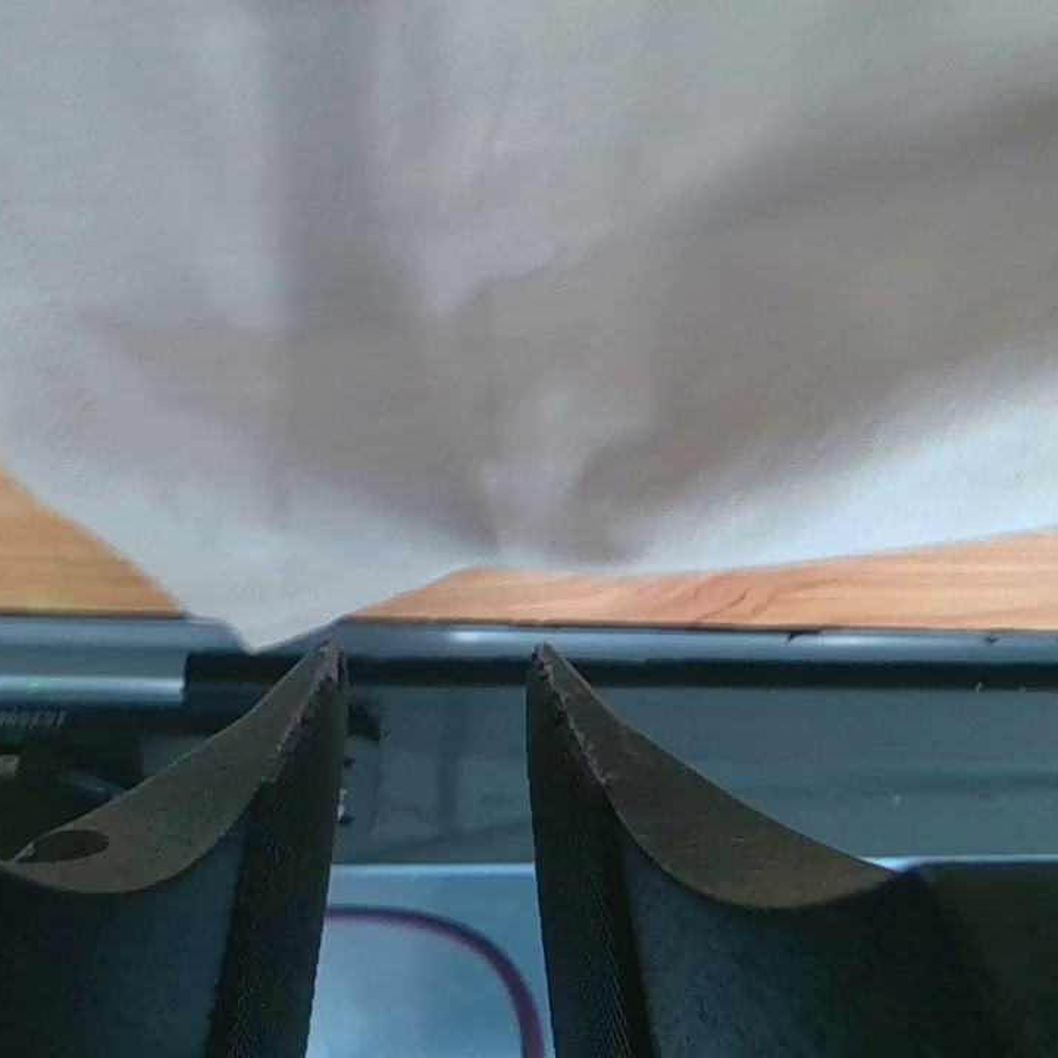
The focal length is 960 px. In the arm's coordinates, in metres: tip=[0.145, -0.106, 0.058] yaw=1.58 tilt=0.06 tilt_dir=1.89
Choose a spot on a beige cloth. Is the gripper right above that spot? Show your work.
Beige cloth: pixel (397, 288)
Spot straight below the gripper: (422, 417)
Gap right in the picture ≈ -0.005 m
Gap up in the picture ≈ 0.030 m
Picture right, in the arm's axes = (cos(yaw), sin(yaw)) = (cos(1.58), sin(1.58)) = (-0.009, 1.000)
Picture up, in the arm's axes = (-sin(yaw), cos(yaw)) = (-1.000, -0.009)
Move = gap right · picture right + gap up · picture up = -0.005 · (-0.009, 1.000) + 0.030 · (-1.000, -0.009) = (-0.030, -0.005) m
New position = tip + move = (0.145, -0.106) + (-0.030, -0.005) = (0.115, -0.111) m
Length of the move = √((-0.030)² + (-0.005)²) = 0.030 m
Lined up (within 0.02 m)? 0.030 ≥ 0.02, so no
